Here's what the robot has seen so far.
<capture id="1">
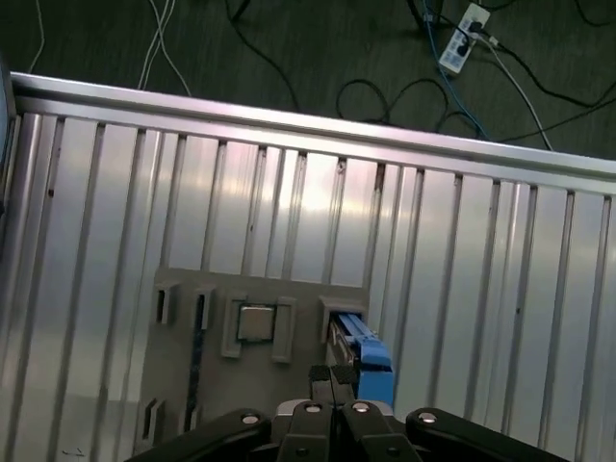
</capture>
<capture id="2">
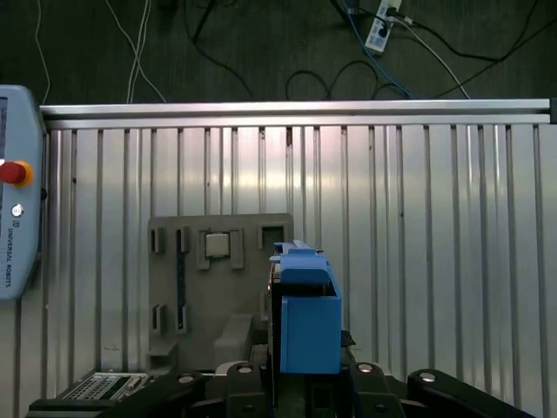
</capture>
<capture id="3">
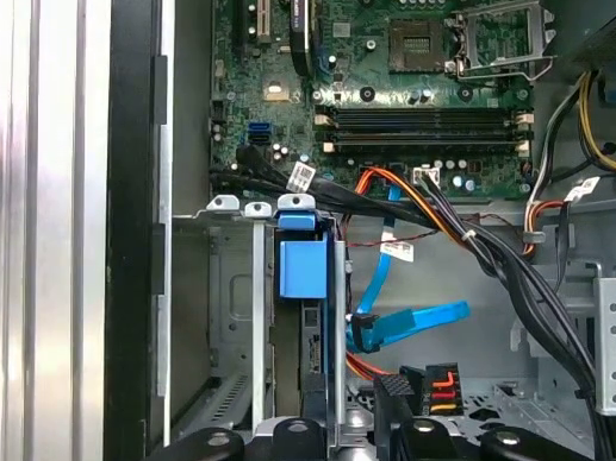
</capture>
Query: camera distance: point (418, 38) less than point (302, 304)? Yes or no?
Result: no
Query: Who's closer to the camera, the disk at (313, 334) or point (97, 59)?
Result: the disk at (313, 334)
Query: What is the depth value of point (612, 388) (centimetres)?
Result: 20.5 cm
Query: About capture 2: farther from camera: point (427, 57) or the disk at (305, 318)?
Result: point (427, 57)
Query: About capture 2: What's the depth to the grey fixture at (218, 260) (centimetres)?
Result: 48.9 cm
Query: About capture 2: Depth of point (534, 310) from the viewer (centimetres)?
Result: 48.9 cm
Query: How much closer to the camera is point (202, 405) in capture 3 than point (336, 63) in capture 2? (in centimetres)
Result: 105.6 cm
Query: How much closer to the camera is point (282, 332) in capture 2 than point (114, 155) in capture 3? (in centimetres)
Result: 9.4 cm
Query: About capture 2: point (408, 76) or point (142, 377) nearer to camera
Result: point (142, 377)
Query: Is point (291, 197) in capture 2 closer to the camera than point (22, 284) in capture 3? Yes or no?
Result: no
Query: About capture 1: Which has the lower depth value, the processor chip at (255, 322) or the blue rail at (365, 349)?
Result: the blue rail
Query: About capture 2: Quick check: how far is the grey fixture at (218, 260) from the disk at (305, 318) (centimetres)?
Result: 38.8 cm
